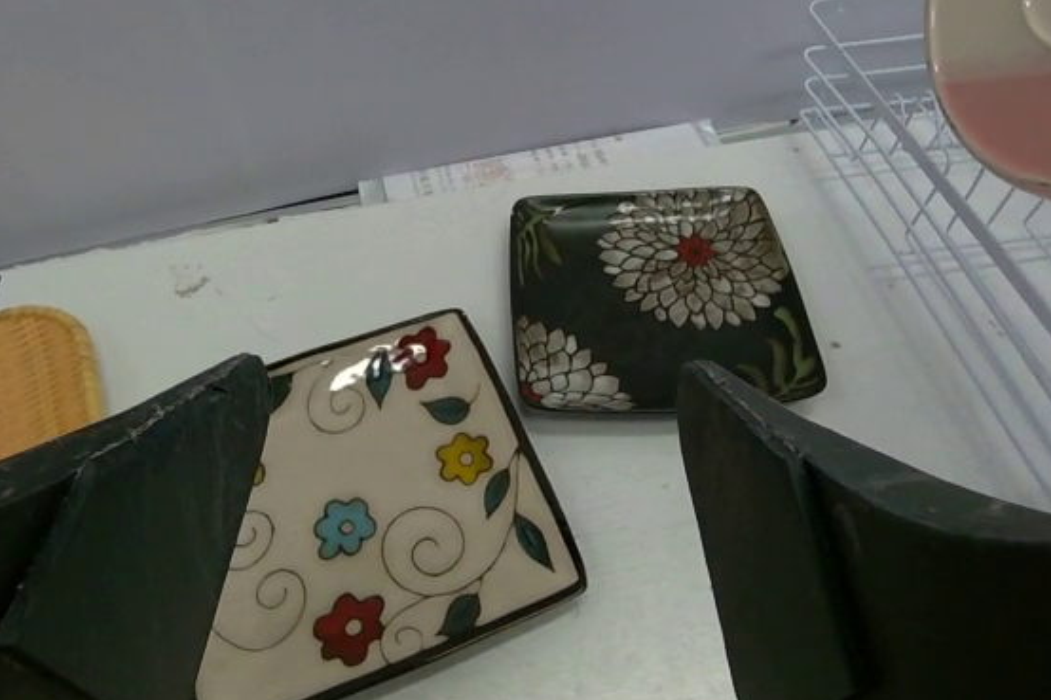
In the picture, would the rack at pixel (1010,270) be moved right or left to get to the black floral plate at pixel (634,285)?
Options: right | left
left
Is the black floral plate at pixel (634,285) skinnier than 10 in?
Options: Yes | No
Yes
